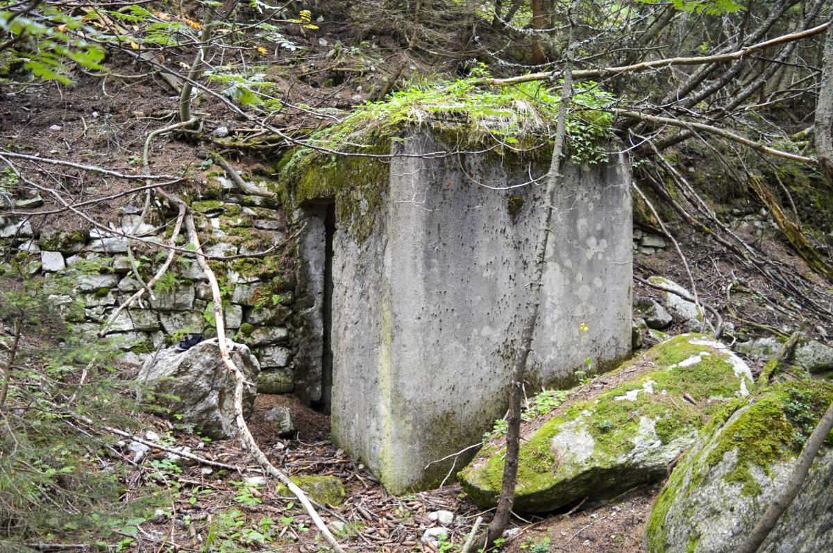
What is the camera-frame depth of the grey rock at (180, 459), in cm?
417.6
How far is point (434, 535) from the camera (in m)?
3.803
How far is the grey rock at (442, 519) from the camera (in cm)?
396.5
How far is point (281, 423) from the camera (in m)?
5.004
